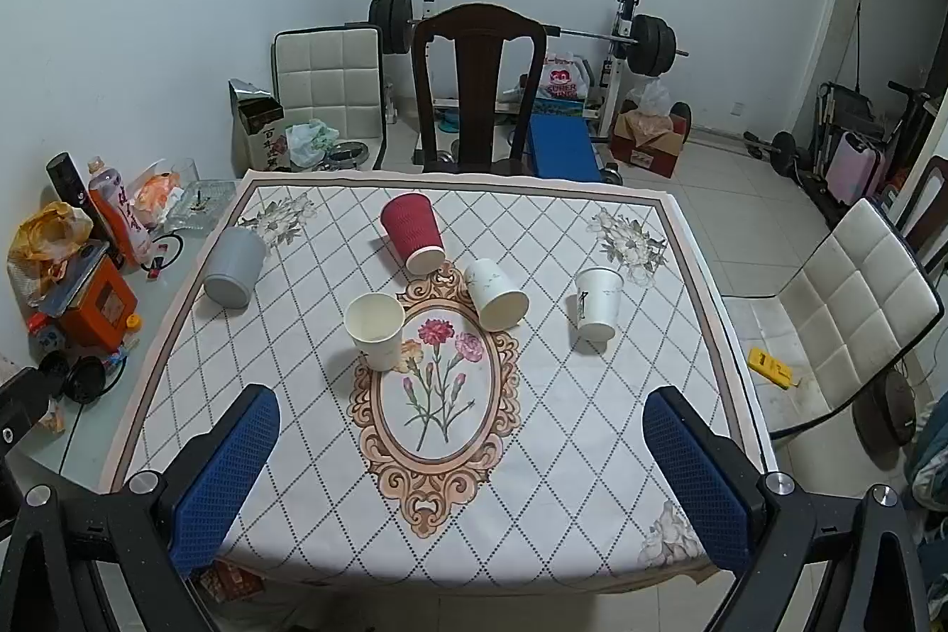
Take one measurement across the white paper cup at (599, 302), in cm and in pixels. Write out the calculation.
Actual size ≈ 10.6 cm
Opposite edges: (599, 267), (599, 342)
Size in the image = 342 - 267 = 75 px
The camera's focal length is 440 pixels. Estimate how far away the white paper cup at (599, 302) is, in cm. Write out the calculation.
Depth = focal length × actual size / size in the image = 440 × 10.6 / 75 = 62.2 cm
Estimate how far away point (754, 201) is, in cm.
211.4
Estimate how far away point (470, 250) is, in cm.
71.5
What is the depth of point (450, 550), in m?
0.40
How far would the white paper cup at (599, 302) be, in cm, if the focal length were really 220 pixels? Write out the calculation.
Depth = focal length × actual size / size in the image = 220 × 10.6 / 75 = 31.1 cm
